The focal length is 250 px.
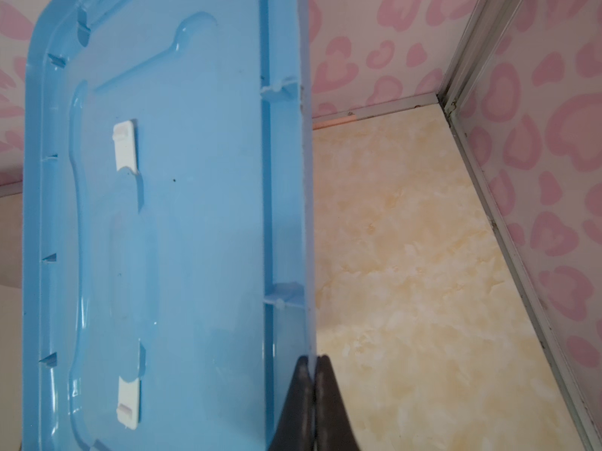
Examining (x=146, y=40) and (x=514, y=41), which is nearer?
(x=146, y=40)

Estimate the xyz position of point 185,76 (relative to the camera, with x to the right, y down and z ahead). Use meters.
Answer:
(-0.058, -0.071, 0.131)

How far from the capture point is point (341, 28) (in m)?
0.314

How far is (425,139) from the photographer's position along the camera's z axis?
1.217ft

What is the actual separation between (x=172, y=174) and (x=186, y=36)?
66 millimetres

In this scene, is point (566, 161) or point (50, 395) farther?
point (566, 161)

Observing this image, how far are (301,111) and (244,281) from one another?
69mm

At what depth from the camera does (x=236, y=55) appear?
0.377 ft

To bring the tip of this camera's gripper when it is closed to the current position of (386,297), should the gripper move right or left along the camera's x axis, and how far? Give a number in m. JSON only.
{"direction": "right", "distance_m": 0.104}

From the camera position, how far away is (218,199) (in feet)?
0.391

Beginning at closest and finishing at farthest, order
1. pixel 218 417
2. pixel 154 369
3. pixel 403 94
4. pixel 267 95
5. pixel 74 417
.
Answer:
pixel 267 95 < pixel 218 417 < pixel 154 369 < pixel 74 417 < pixel 403 94

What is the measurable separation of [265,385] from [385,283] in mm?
248

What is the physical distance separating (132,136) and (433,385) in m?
0.344

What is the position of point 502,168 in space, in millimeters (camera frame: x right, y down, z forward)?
(294, -78, 356)

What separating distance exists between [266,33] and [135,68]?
0.095 m

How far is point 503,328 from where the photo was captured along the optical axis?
27.9 centimetres

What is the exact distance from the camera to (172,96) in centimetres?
13.5

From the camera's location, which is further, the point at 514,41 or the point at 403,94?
the point at 403,94

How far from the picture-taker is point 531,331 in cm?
27.4

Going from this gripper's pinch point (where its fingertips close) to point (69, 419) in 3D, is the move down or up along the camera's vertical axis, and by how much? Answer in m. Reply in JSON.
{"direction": "down", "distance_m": 0.077}

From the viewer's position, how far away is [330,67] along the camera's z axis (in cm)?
35.8

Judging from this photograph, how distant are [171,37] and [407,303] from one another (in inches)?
12.42

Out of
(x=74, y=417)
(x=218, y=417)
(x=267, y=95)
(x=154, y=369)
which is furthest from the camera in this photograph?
(x=74, y=417)

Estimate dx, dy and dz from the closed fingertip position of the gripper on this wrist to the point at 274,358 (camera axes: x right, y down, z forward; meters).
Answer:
(-0.013, -0.003, 0.004)

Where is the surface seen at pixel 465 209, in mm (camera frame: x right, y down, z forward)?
(221, -19, 329)

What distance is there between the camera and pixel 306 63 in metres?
0.089

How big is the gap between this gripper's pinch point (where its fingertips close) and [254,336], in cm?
2.8
